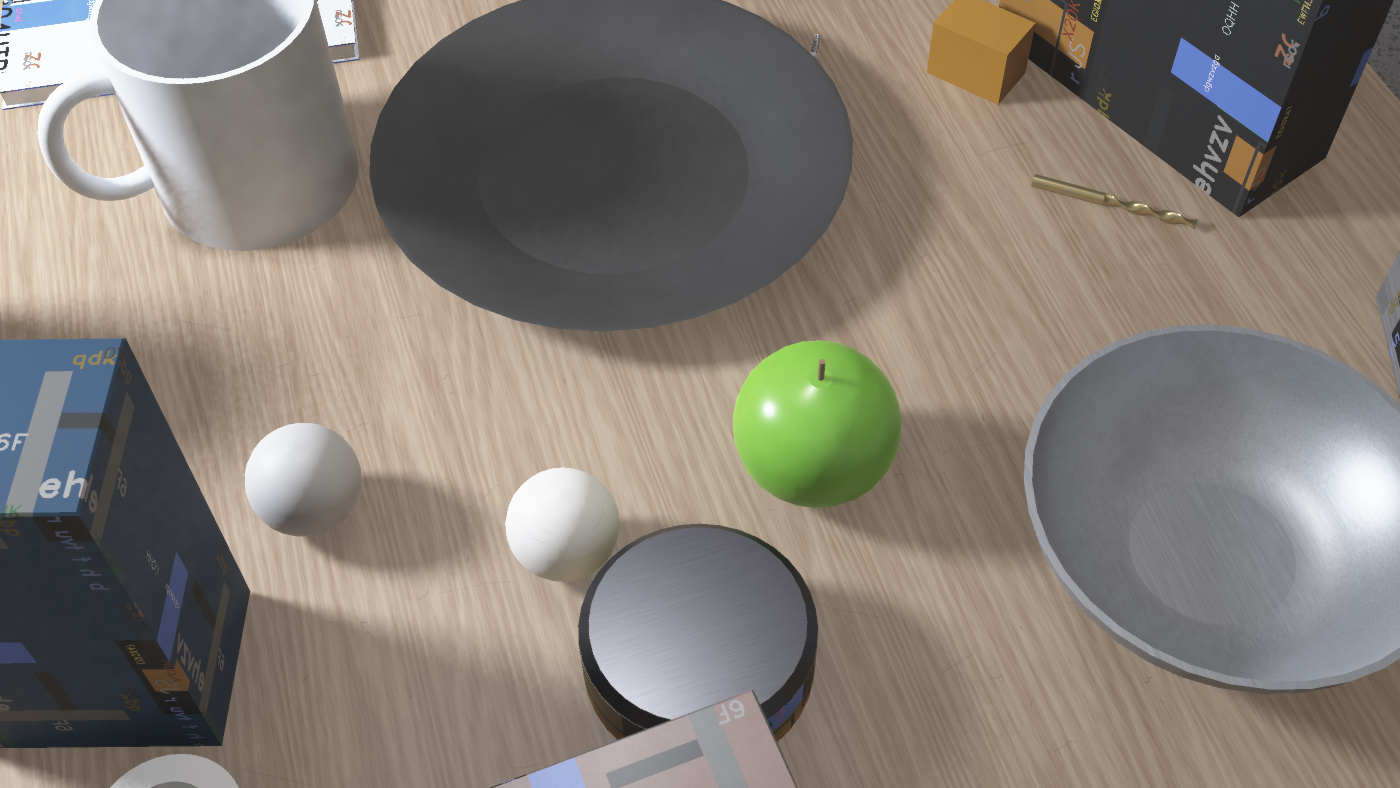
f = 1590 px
Find the real distance, not the image one, between point <80, 197> and the ball near <303, 479>. (Unit: m) Leave out the unit.
0.232

What depth would a depth sensor at the camera report for the ball near <303, 479> in m? Leave out the unit.
0.591

Depth of the mug near <221, 131> from the viewer in m? Leave out the unit.
0.652

How far is the bowl near <1225, 506> from where the picture was taken in m? Leave out the unit.
0.621

